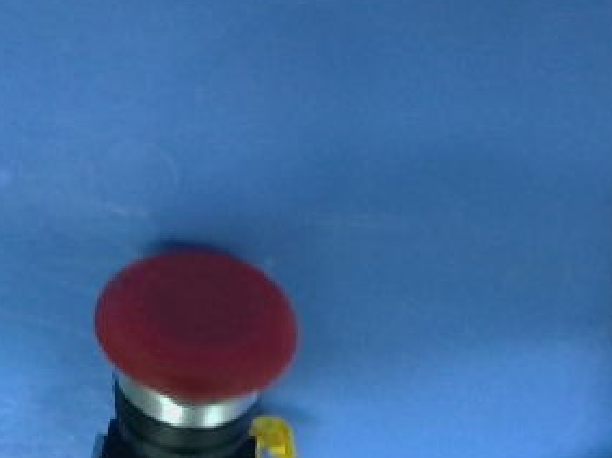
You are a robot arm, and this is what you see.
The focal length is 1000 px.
<question>Estimate depth: the surface at x=42, y=294. Round it. Spell it out.</question>
<answer>Twenty-one centimetres.</answer>
<question>Depth to the surface at x=606, y=262, please. Round it. Spell it out.</question>
<answer>Twenty centimetres.</answer>
<question>Determine the distance from the surface at x=606, y=262 to the surface at x=485, y=344. Round it. Spell it out.</question>
<answer>Three centimetres.</answer>
<question>I need the actual distance from the surface at x=277, y=141 to the surface at x=327, y=128, not the on-screen one. Round it. Spell it out.</question>
<answer>One centimetre.</answer>
<question>Distance of the surface at x=277, y=141 from the lens? Round it. Spell it out.</question>
<answer>Nineteen centimetres.</answer>
<question>What is the direct line distance between the surface at x=42, y=294 and the surface at x=115, y=426? Round it. Spell it out.</question>
<answer>Three centimetres.</answer>
<question>Tell me the distance between the camera and the surface at x=206, y=262. Round it. Spell it out.</question>
<answer>Nineteen centimetres.</answer>
<question>Find the depth of the surface at x=115, y=426. Round it. Spell it out.</question>
<answer>Twenty centimetres.</answer>
